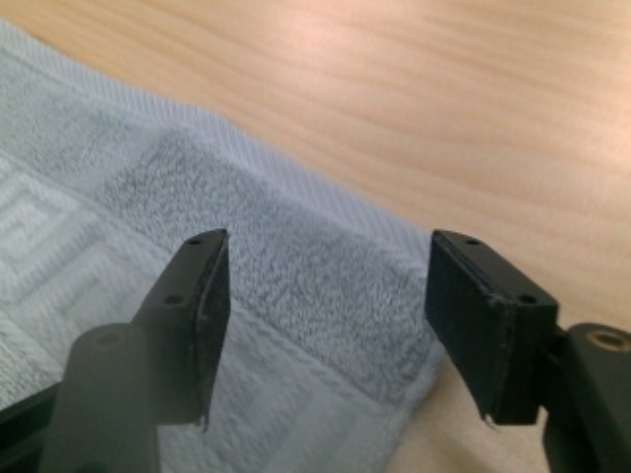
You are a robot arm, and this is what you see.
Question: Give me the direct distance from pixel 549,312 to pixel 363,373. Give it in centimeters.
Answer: Just about 6.1 centimeters.

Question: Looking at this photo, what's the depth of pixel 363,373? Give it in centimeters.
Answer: It's roughly 11.9 centimeters from the lens.

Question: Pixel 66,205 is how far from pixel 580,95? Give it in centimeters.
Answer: They're about 20.1 centimeters apart.

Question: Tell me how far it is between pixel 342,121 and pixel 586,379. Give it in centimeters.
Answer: 12.9 centimeters or so.

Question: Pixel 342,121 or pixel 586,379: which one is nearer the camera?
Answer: Pixel 586,379 is closer to the camera.

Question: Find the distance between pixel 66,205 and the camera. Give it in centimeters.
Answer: Roughly 15.8 centimeters.

